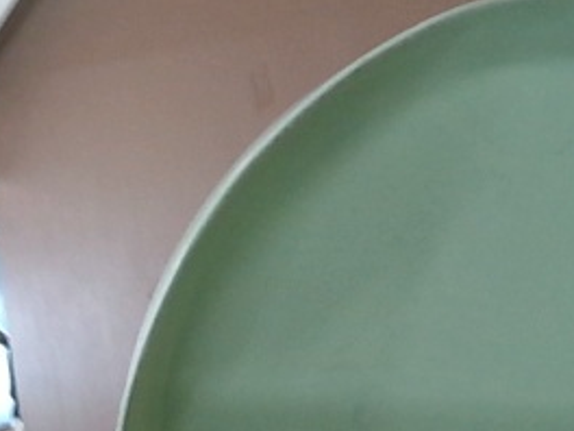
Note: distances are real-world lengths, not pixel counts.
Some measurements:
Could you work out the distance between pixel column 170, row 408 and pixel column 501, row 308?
Approx. 7 cm.

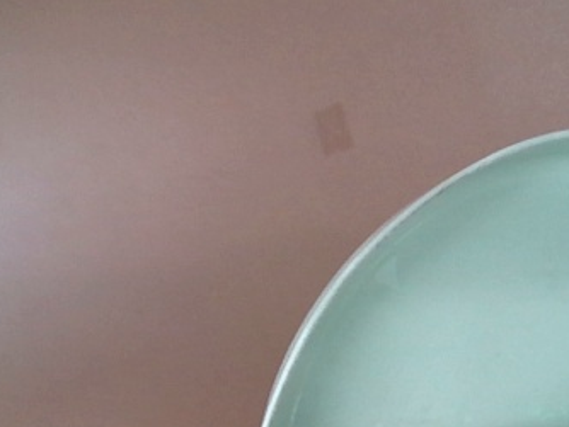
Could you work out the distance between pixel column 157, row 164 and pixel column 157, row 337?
Approx. 15 cm.

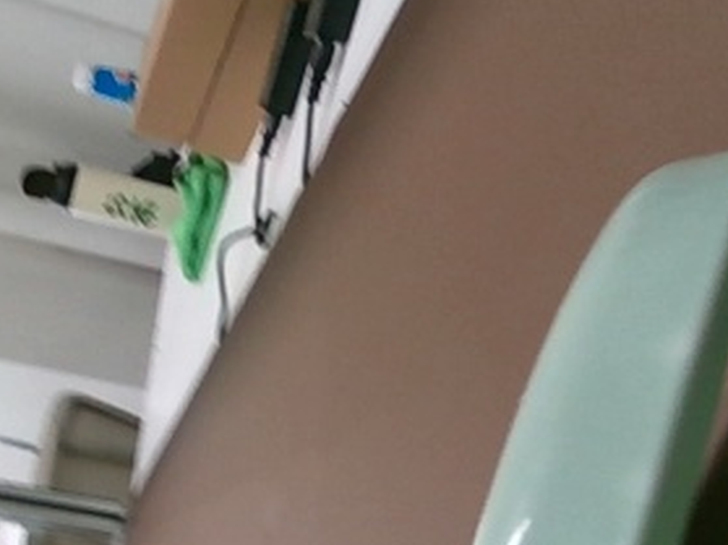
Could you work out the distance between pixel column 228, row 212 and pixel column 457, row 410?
Approx. 75 cm.

